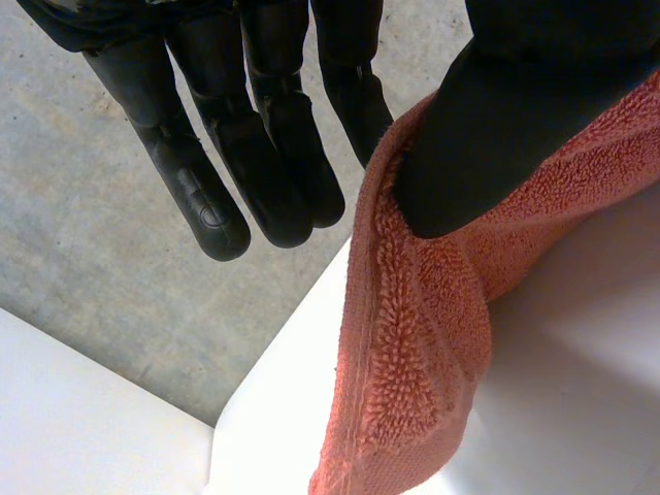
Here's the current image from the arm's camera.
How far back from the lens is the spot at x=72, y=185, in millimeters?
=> ~577 mm.
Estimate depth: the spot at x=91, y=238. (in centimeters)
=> ~59.1 cm.
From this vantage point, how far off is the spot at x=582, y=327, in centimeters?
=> ~20.4 cm.
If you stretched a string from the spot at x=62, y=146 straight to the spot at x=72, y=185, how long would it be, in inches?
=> ~2.1 in.
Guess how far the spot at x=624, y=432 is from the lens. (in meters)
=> ~0.164 m.
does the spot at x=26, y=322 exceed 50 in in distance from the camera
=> No.
